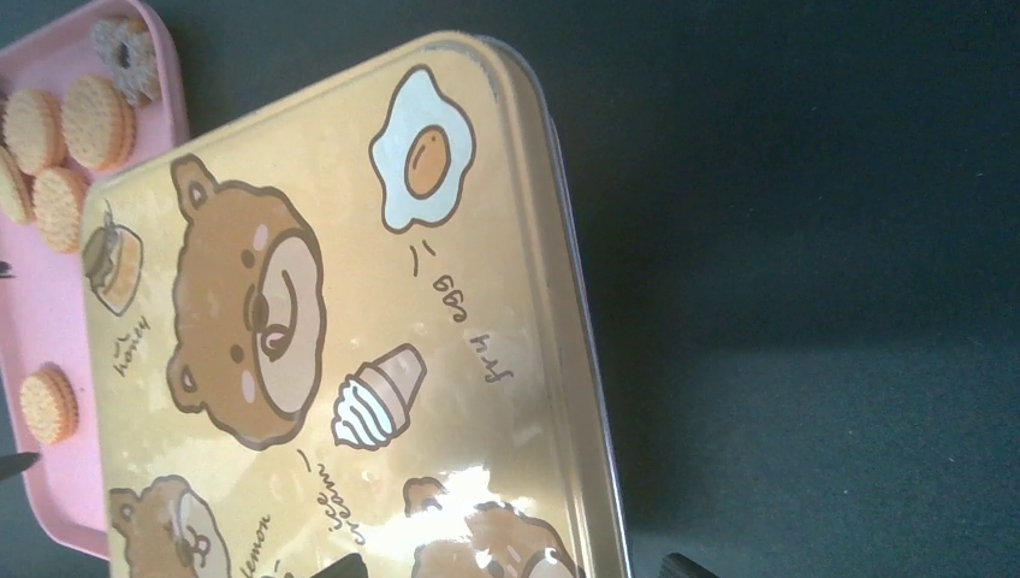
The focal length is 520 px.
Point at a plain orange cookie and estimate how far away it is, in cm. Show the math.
Location: (47, 400)
Opposite edges: (35, 372), (62, 440)
Span in the image = √((62 − 35)² + (440 − 372)²) = 73 px
True span ≈ 4.6 cm
Distance from the camera = focal length × true span ÷ span in the image = 520 × 4.6 ÷ 73 = 32.8 cm
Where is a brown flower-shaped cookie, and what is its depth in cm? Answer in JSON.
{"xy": [122, 39], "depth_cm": 24.2}
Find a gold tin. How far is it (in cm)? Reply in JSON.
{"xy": [349, 394], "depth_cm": 13.5}
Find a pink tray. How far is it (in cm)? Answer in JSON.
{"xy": [51, 57], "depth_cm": 28.5}
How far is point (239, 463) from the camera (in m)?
0.157
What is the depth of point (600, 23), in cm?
16.1
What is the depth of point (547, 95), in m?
0.172
